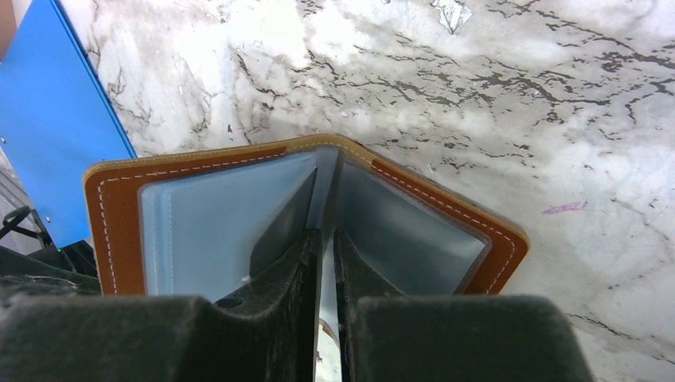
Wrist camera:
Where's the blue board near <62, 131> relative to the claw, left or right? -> Left
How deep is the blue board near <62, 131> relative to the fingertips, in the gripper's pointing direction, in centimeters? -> Approximately 13.5 cm
